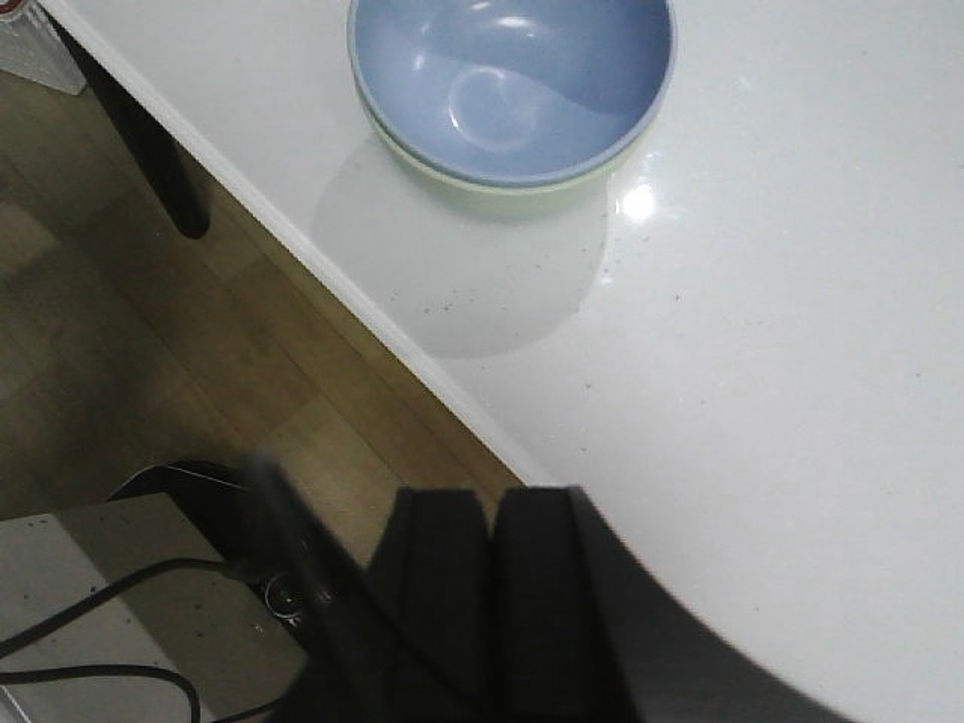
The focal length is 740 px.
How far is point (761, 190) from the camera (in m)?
0.36
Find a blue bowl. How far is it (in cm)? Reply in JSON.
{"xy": [506, 94], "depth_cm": 35.8}
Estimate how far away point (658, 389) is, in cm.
32.5
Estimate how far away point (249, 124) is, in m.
0.37
